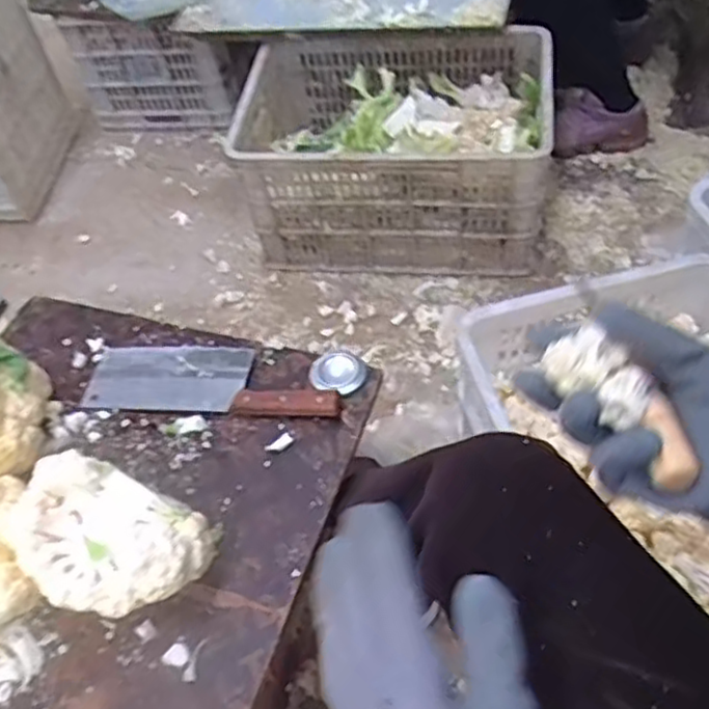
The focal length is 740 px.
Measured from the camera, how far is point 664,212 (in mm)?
1495

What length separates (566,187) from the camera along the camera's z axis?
1533mm

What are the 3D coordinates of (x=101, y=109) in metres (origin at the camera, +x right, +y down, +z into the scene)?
(-0.603, -0.584, 1.775)

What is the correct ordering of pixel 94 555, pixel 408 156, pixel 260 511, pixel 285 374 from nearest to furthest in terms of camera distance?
pixel 94 555 → pixel 260 511 → pixel 285 374 → pixel 408 156

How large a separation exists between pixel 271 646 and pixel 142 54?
1414 millimetres

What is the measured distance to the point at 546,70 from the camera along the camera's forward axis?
1355 millimetres

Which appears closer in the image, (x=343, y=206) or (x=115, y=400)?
(x=115, y=400)

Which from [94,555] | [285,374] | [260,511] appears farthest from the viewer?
[285,374]

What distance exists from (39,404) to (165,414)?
0.446 feet

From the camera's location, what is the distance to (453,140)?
4.096 feet

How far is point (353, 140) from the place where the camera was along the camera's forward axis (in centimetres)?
131.0

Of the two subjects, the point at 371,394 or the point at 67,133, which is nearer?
the point at 371,394

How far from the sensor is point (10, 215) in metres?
1.60

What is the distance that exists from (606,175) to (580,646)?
4.254 ft

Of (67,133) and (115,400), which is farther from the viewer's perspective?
(67,133)

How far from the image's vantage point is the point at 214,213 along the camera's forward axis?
1574mm

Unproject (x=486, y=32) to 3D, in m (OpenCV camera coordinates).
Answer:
(0.244, -0.596, 1.378)

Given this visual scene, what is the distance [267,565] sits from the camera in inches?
29.01

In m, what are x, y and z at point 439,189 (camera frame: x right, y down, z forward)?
(0.143, -0.277, 1.247)

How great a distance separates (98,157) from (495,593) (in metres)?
1.71

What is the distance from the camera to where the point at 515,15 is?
1.47 meters

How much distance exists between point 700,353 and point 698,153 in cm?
139.0

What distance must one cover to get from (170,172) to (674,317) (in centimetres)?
115.2
